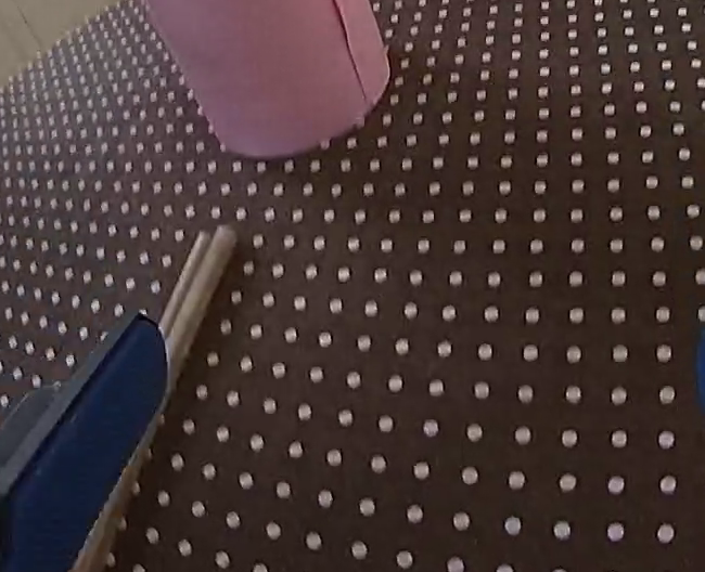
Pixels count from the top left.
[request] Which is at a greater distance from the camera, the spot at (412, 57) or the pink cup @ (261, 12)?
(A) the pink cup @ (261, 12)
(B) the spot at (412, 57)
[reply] (B)
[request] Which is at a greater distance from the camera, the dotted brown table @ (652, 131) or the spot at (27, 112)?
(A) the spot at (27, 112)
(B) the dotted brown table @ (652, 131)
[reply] (A)
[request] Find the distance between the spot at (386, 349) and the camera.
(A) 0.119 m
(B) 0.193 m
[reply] (B)
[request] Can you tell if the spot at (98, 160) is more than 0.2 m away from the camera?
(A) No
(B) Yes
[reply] (B)
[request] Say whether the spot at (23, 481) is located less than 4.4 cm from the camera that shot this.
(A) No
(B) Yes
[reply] (A)
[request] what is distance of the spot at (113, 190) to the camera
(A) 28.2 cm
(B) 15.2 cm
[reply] (A)
